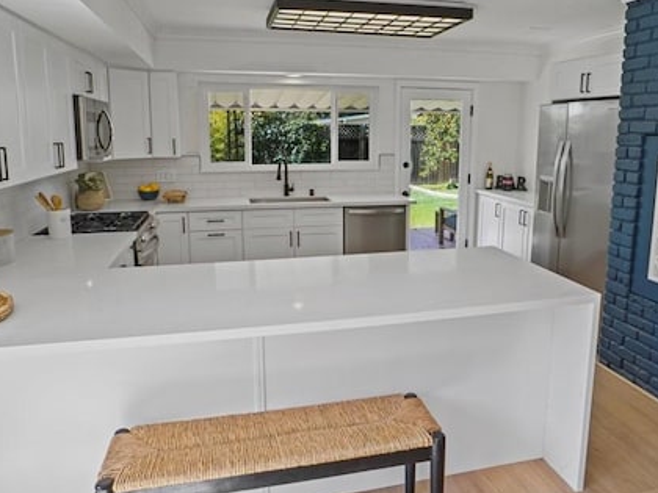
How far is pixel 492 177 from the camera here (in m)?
5.73

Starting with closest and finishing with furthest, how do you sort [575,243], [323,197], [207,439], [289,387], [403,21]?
1. [207,439]
2. [289,387]
3. [403,21]
4. [575,243]
5. [323,197]

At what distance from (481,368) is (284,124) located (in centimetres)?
372

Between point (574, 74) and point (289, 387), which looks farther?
point (574, 74)

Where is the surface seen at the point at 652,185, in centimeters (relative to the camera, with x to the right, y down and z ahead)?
(185, -35, 298)

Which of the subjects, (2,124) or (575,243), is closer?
(2,124)

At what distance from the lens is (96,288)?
2266 millimetres

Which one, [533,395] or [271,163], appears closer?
[533,395]

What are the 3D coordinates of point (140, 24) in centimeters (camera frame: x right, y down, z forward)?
(-132, -156, 385)

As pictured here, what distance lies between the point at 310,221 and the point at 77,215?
1892mm

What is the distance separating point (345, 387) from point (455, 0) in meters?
2.53

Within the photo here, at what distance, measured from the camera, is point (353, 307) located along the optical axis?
198cm

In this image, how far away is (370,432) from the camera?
1872 millimetres

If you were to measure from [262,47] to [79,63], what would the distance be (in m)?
1.74

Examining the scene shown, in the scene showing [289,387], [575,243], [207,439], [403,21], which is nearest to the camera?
[207,439]

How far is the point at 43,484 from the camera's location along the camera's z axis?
6.83ft

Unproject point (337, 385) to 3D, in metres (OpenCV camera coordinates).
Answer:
(0.04, 0.57, 2.25)

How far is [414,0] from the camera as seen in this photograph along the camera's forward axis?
334cm

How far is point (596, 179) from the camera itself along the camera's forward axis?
3.96 metres

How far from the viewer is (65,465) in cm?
208

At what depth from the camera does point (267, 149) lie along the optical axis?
5.46 metres

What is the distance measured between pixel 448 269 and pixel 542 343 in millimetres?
527

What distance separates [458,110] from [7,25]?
435 cm
